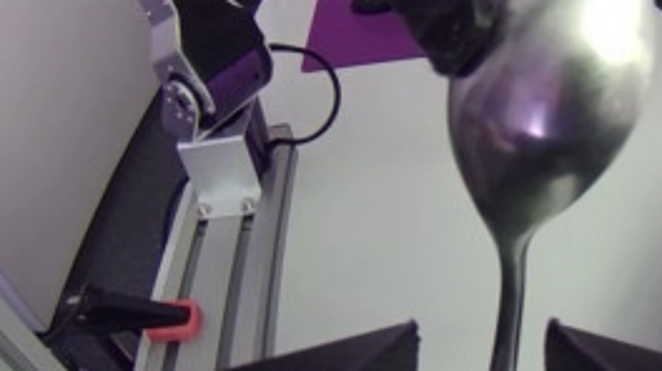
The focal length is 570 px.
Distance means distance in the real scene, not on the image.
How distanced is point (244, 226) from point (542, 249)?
232 millimetres

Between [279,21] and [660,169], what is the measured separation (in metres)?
0.58

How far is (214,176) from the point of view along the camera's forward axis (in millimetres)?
449

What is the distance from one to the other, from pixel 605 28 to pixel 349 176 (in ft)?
1.43

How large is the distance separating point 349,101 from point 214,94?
244 mm

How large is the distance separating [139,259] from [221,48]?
1385 millimetres

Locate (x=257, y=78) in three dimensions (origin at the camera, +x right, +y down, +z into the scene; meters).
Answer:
(-0.057, -0.078, 0.421)

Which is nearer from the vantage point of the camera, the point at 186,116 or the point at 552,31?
the point at 552,31

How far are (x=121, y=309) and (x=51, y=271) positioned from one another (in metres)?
1.45

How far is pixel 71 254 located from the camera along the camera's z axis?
5.581ft

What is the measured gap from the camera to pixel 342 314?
1.335ft

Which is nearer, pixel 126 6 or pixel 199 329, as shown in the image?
pixel 199 329

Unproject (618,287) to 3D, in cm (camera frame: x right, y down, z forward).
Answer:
(20.2, 7.4, 36.6)

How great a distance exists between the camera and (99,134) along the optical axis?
1864 millimetres

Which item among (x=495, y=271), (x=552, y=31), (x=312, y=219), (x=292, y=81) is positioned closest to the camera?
(x=552, y=31)

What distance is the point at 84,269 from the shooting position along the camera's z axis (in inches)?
65.56

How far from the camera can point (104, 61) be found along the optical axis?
1.88 metres

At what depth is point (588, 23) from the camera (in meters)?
0.09

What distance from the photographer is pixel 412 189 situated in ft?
1.61

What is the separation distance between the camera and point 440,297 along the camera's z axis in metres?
0.40

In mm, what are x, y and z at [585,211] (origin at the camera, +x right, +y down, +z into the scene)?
(204, 22, 428)

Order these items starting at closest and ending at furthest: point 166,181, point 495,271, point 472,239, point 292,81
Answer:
1. point 495,271
2. point 472,239
3. point 292,81
4. point 166,181

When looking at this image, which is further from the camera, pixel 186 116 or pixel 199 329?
pixel 186 116
